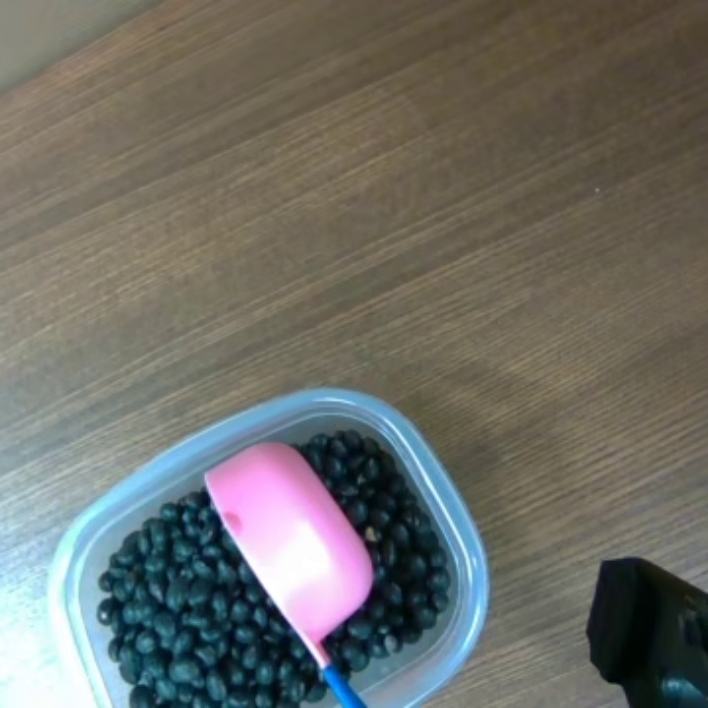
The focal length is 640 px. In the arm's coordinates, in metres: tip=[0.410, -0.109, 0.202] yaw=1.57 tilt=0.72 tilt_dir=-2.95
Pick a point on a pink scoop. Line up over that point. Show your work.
Pink scoop: at (284, 520)
Spot straight below the gripper: (370, 556)
Error right in the picture ≈ -0.026 m
Error up in the picture ≈ 0.012 m
Picture right, in the arm's axes = (cos(yaw), sin(yaw)) = (cos(1.57), sin(1.57)) = (0.001, 1.000)
Picture up, in the arm's axes = (-sin(yaw), cos(yaw)) = (-1.000, 0.001)
Move = error right · picture right + error up · picture up = -0.026 · (0.001, 1.000) + 0.012 · (-1.000, 0.001) = (-0.012, -0.026) m
Target = tip + move = (0.410, -0.109) + (-0.012, -0.026) = (0.398, -0.135) m
Length of the move = √((-0.012)² + (-0.026)²) = 0.029 m
Already lined up (within 0.02 m)? 0.029 ≥ 0.02, so no
